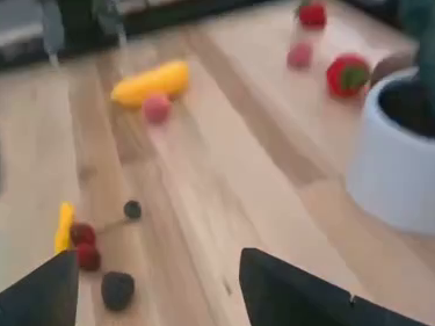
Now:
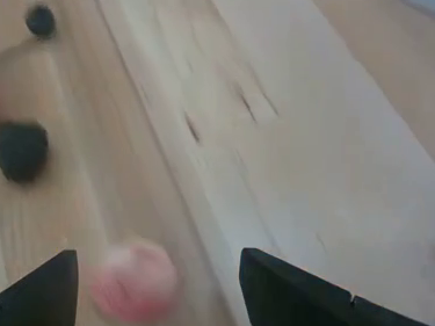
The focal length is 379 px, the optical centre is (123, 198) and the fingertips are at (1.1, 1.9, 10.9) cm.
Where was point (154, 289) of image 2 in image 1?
out of view
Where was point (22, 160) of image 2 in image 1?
[117, 297]
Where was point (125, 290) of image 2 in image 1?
out of view
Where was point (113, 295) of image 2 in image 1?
out of view
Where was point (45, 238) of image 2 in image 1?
out of view
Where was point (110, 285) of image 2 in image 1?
out of view
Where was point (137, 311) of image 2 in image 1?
out of view
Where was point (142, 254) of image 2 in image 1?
out of view
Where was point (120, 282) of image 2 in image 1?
out of view
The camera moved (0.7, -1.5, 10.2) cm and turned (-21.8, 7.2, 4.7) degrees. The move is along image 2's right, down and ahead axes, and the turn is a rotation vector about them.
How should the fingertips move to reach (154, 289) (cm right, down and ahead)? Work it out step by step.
In image 1: out of view, so can't triangulate
Estimated depth ≈ 12.5 cm
Right of the camera = (x - centre x) × depth / focal length = (154 - 123) × 12.5 / 379 = 1.0 cm
Down from the camera = (y - centre y) × depth / focal length = (289 - 198) × 12.5 / 379 = 3.0 cm
From the fingertips = (right, down, depth) - fingertips = (1.0, 3.0, 12.5) - (1.1, 1.9, 10.9) = (-0.1, 1.1, 1.6) cm
Between the fingers? maybe
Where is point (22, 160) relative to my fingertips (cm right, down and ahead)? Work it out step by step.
In image 1: (117, 297)
Lens distortion: small
Corrected for the turn = (117, 297) rotated by (21.8, -7.2, -4.7) degrees = (71, 153)
Disparity in x = 71 - 22 = 49 px
Pixels from centre = 71 - 123 = -52 px
Depth = (focal length × move right - pixels from centre × move ahead) / disparity = (379 × 0.7 - (-52) × 10.2) / 49 = (265.3 - (-530.4)) / 49 = 795.7 / 49 = 16.2 cm
Right of the camera = (x - centre x) × depth / focal length = (22 - 123) × 16.2 / 379 = -4.3 cm
Down from the camera = (y - centre y) × depth / focal length = (160 - 198) × 16.2 / 379 = -1.6 cm
From the fingertips = (right, down, depth) - fingertips = (-4.3, -1.6, 16.2) - (1.1, 1.9, 10.9) = (-5.4, -3.5, 5.3) cm
Between the fingers? no
